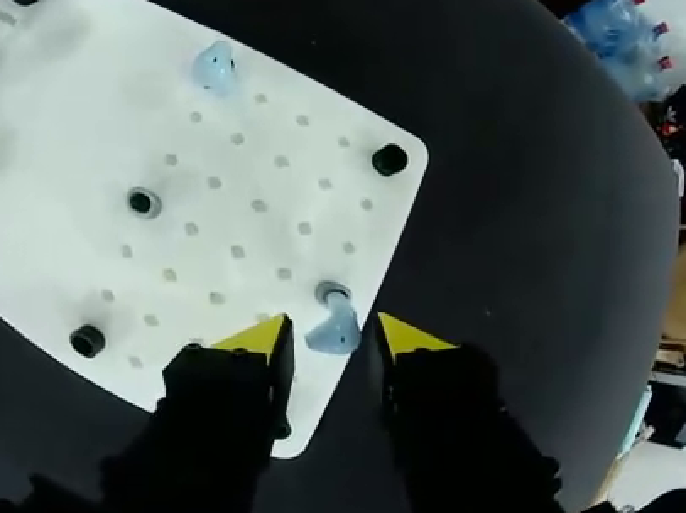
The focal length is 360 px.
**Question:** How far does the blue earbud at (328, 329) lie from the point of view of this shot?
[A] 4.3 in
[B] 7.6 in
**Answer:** [A]

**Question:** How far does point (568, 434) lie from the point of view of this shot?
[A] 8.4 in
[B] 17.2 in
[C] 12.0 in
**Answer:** [A]

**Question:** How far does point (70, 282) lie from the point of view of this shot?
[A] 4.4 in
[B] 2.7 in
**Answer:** [A]

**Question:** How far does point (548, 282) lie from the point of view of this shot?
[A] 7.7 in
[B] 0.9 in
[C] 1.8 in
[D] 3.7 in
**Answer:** [A]

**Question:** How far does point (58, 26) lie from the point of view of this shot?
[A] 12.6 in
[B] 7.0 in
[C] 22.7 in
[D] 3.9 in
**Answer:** [D]

